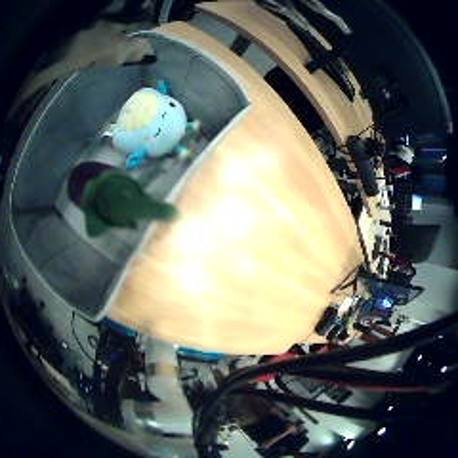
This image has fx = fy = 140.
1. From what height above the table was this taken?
30.5 cm
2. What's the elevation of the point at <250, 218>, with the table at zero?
0.0 cm
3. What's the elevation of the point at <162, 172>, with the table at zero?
2.0 cm
